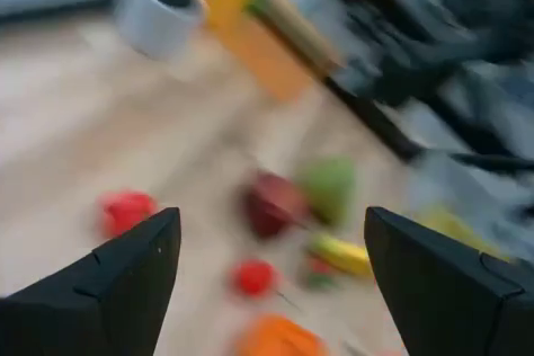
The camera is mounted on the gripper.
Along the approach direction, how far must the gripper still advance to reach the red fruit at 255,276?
0.191 m from the fingertips.
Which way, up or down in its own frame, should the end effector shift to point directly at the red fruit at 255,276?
The gripper should go down.
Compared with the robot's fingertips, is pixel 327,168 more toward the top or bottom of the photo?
Pixel 327,168 is closer to the top edge than the robot's fingertips.
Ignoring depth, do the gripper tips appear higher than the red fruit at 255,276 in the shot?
Yes.
